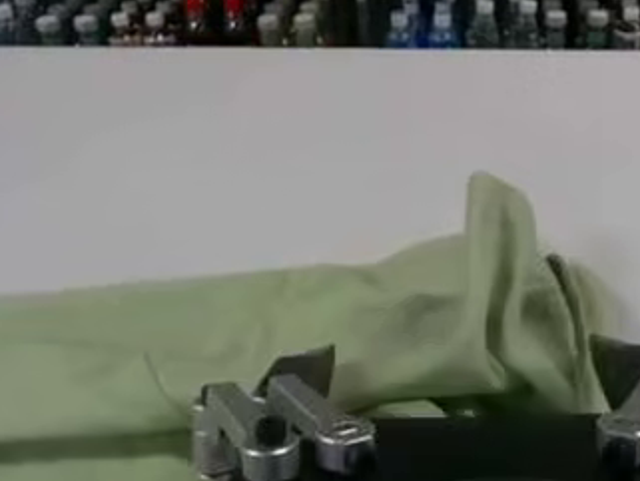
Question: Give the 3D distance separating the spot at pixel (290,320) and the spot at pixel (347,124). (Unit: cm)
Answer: 18.2 cm.

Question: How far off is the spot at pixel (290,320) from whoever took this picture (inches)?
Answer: 11.4 in.

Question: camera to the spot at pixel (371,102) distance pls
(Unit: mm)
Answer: 454 mm.

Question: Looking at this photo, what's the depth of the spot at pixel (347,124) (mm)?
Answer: 434 mm.

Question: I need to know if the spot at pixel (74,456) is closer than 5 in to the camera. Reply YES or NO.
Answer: NO.

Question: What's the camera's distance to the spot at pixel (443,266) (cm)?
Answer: 29.3 cm.

